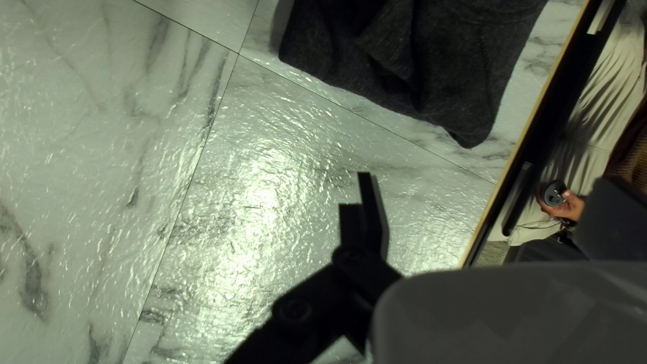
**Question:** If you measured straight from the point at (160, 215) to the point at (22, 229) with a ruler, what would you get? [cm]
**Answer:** ~7.2 cm

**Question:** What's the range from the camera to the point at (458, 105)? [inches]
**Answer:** ~10.0 in

